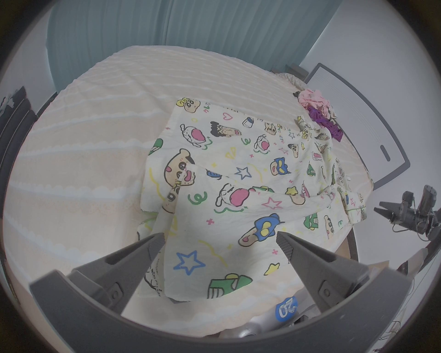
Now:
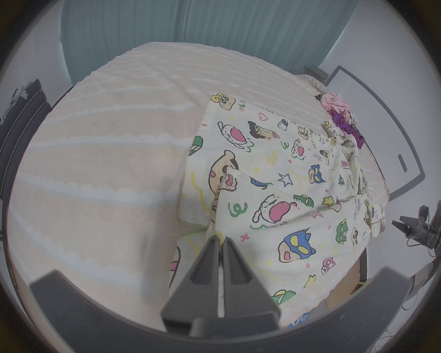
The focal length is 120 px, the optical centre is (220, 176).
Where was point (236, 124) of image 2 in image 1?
[197, 125]
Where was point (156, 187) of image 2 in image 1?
[123, 184]
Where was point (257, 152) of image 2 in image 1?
[214, 149]
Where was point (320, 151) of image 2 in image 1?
[288, 145]
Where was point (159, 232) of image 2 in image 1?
[125, 220]
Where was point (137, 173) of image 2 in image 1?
[109, 173]
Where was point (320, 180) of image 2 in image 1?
[285, 172]
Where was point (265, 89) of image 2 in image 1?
[236, 89]
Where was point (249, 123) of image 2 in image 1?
[211, 123]
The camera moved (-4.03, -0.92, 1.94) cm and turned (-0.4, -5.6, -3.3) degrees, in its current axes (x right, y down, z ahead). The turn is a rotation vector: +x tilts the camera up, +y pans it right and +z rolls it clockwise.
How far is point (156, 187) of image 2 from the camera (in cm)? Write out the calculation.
Same point in image 1: (123, 184)
Lens distortion: too large to triangulate
Depth by eye ≈ 11.4 cm
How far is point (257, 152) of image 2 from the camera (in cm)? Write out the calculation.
Same point in image 1: (214, 149)
Lens distortion: small
Corrected for the turn = (214, 149) rotated by (0.4, 5.6, 3.3) degrees = (227, 148)
Parallax in x = 227 - 257 = -30 px
Pixels from centre = 227 - 220 = 7 px
Depth = (focal length × move right - pixels from centre × move ahead) / parallax = (120 × (-4.03) - 7 × 1.94) / (-30) = (-483.6 - 13.58) / (-30) = -497.18 / (-30) = 16.6 cm
